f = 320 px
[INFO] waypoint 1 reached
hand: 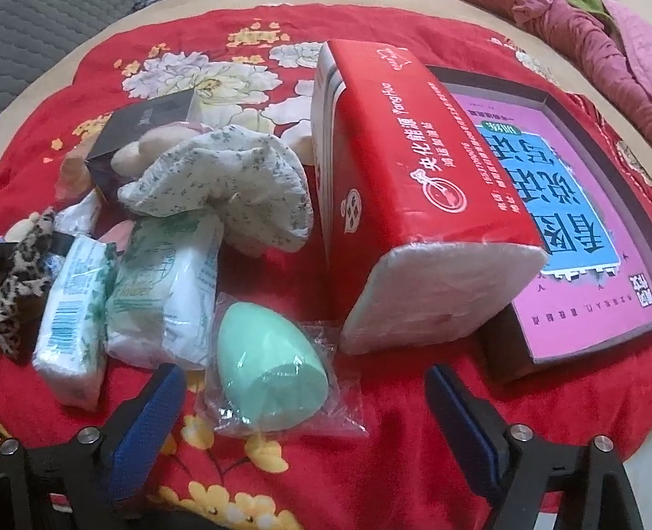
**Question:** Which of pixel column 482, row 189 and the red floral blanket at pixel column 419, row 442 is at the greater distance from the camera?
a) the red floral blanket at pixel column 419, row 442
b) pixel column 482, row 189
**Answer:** a

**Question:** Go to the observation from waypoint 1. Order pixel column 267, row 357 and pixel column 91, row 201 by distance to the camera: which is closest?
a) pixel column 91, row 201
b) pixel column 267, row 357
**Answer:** b

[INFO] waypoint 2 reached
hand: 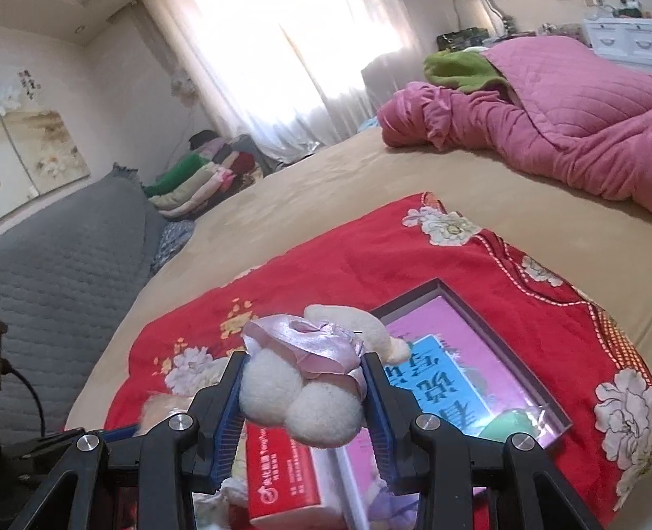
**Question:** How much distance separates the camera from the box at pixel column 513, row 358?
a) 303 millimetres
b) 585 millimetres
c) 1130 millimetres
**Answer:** a

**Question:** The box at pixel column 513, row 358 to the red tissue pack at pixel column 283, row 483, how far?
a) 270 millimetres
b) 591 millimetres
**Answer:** a

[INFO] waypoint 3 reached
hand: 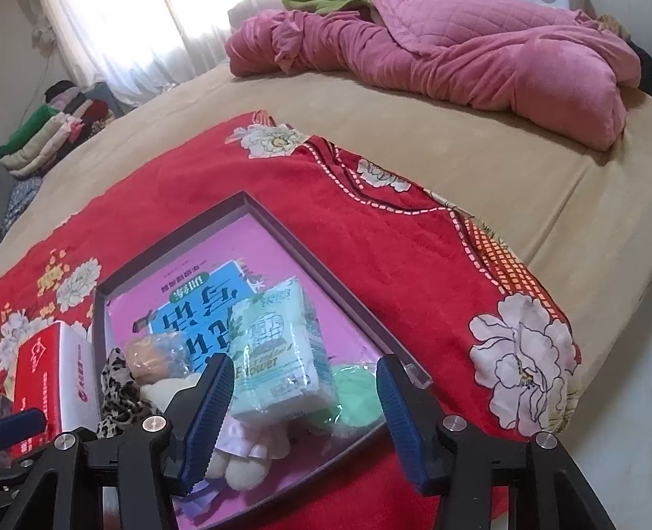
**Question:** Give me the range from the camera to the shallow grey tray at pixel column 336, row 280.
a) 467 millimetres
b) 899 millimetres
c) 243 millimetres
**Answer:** c

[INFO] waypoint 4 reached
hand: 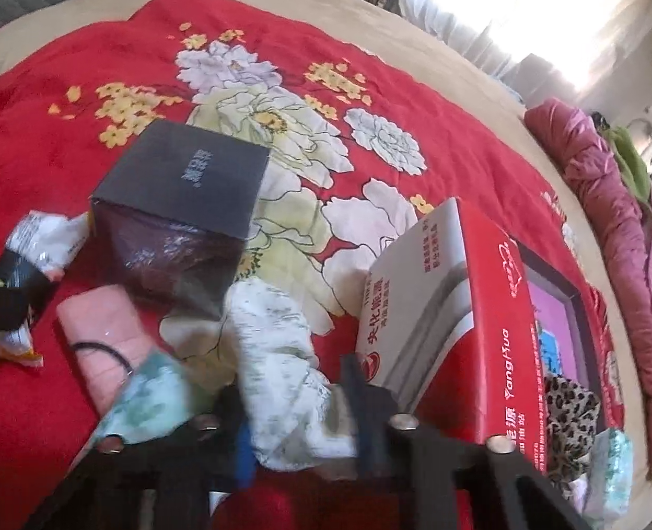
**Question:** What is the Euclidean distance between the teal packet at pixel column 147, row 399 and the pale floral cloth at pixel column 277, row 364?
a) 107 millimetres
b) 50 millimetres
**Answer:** b

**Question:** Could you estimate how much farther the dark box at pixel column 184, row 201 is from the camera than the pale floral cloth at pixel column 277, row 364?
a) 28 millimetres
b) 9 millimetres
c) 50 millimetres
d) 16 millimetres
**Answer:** a

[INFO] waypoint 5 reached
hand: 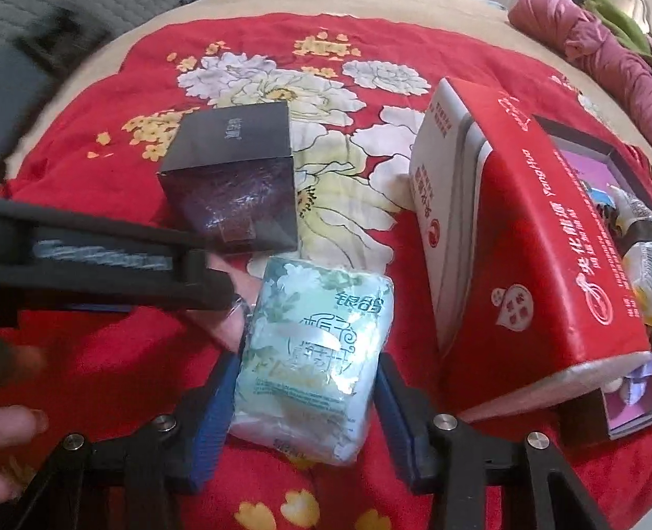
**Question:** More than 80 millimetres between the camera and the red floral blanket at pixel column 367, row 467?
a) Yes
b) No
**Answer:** a

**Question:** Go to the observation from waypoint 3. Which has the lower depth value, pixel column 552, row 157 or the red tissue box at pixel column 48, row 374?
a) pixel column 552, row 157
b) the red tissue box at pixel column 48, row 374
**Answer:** b

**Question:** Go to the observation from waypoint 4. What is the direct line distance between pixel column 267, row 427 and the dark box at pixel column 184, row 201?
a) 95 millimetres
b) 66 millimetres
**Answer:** a

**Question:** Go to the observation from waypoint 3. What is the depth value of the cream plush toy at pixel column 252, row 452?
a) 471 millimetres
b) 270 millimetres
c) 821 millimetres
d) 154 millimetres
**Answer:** d

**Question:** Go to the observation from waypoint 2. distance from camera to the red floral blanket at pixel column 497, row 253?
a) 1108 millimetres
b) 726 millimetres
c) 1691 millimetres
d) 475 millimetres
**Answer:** d

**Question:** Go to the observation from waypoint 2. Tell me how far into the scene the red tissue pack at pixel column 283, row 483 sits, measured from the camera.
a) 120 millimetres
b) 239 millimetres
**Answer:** b

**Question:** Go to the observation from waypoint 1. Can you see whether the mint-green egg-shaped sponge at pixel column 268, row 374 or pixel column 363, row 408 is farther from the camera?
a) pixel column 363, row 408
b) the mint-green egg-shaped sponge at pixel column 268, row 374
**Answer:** a

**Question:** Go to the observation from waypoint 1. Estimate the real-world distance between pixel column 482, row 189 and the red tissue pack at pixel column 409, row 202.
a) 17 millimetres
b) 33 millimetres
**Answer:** b

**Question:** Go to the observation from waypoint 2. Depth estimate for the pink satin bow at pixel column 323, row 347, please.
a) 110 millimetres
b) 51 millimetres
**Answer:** a

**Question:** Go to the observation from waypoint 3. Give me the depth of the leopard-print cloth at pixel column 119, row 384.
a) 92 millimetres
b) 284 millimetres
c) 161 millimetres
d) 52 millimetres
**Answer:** c

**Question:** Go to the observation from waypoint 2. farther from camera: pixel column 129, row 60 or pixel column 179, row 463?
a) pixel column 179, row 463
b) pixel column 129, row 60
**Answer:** b

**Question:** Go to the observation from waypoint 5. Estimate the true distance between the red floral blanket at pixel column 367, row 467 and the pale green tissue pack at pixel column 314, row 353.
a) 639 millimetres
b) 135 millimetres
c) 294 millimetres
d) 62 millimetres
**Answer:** d

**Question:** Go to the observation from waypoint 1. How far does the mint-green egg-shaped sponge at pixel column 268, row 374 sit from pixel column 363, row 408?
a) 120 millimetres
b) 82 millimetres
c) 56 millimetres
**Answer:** c

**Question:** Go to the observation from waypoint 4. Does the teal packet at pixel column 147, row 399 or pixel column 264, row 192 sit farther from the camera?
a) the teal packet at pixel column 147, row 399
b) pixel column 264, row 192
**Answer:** b

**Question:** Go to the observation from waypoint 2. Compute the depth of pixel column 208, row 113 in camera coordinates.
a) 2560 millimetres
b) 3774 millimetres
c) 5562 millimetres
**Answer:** a

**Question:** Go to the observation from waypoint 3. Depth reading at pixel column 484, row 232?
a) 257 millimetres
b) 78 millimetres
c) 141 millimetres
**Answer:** a

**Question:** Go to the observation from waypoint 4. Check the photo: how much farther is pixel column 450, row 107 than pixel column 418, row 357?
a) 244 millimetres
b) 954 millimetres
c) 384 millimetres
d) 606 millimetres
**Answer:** c

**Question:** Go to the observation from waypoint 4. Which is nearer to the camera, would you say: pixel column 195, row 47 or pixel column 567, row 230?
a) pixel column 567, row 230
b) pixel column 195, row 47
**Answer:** b

